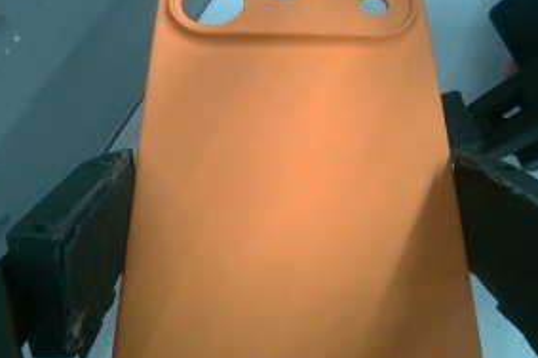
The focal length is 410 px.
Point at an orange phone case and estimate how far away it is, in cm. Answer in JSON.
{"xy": [297, 275], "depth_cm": 8.3}
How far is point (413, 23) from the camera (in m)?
0.103
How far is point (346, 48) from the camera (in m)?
0.100
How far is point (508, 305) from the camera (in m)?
0.075
